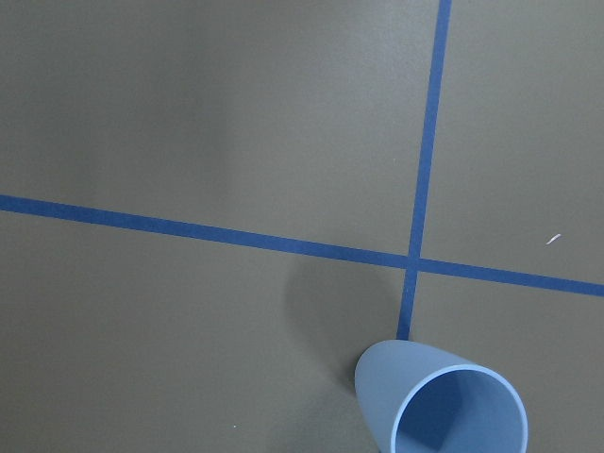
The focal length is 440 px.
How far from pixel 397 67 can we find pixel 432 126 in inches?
2.08

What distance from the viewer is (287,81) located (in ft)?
1.050

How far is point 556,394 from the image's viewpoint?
0.363m

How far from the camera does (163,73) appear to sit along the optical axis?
304 millimetres

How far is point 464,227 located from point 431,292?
0.057 m

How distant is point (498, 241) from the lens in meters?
0.352

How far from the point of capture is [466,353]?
34.8cm

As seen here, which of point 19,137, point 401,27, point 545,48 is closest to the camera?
point 19,137

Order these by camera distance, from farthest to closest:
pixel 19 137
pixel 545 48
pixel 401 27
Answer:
1. pixel 545 48
2. pixel 401 27
3. pixel 19 137

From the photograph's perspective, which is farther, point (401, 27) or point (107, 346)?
point (401, 27)

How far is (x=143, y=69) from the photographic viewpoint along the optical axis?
11.87 inches

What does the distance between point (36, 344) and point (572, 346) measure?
40.9 centimetres

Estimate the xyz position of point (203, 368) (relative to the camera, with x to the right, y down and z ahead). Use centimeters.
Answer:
(-7.0, 9.8, 30.9)

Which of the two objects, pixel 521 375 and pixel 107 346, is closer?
pixel 107 346

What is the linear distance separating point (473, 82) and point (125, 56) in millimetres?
260

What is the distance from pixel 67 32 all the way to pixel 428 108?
0.861ft

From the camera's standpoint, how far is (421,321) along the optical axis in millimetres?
340

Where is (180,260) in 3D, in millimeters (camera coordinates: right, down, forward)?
(-85, 22, 306)

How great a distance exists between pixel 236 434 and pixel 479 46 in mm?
349

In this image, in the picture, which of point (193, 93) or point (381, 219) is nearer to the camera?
point (193, 93)

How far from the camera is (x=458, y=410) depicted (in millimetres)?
290

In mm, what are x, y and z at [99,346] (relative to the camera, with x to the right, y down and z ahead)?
(-137, 80, 297)

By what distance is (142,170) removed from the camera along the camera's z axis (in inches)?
11.86
